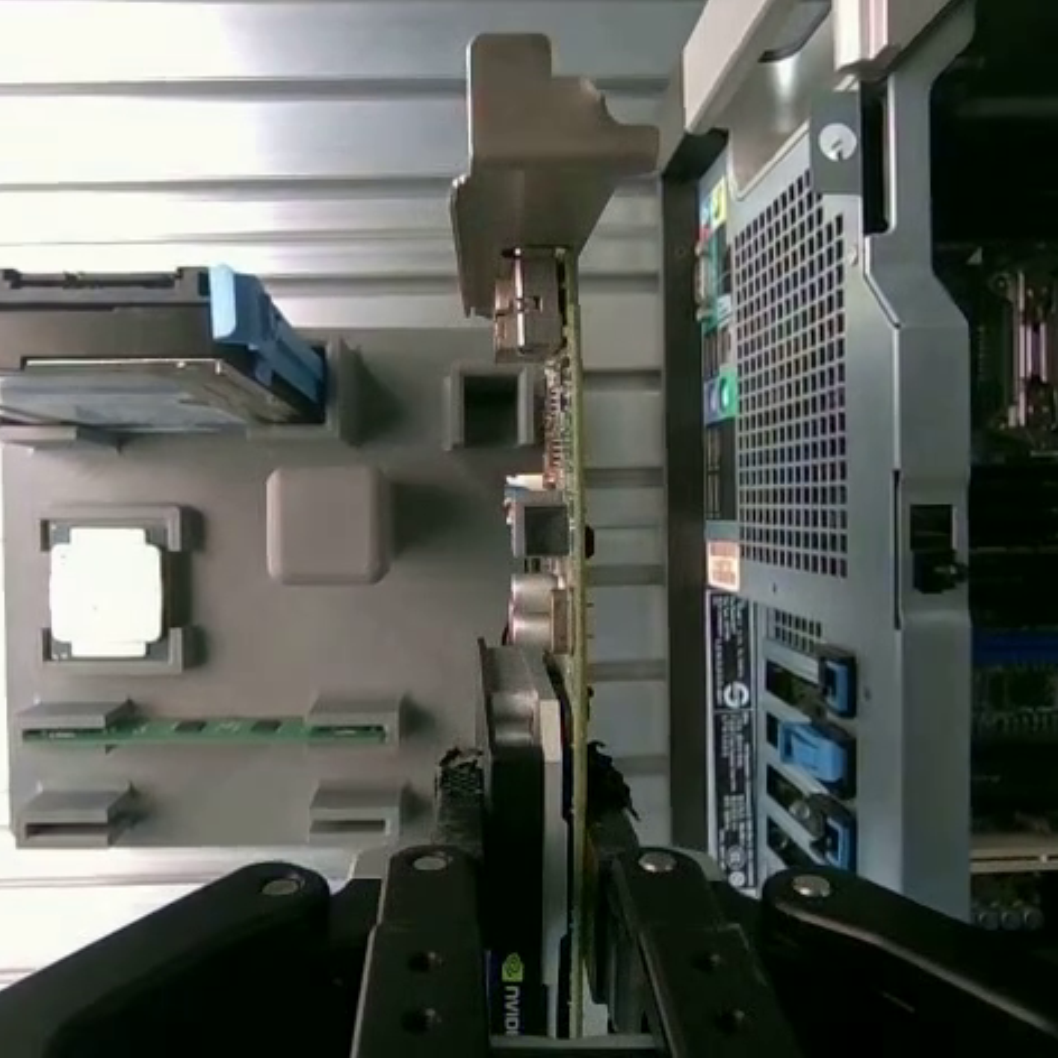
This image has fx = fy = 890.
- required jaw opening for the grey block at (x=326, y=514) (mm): 31
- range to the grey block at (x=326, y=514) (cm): 22
